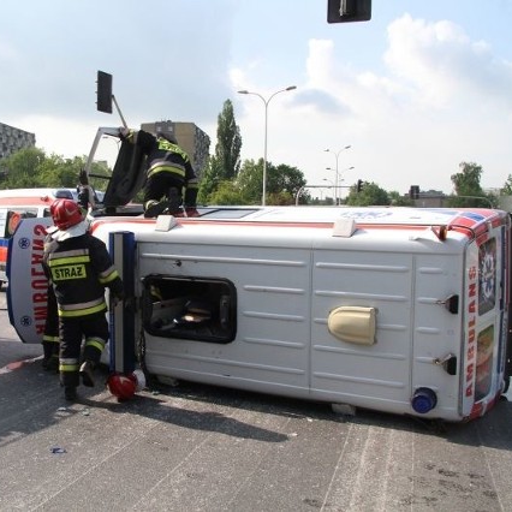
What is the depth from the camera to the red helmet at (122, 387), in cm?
575.0
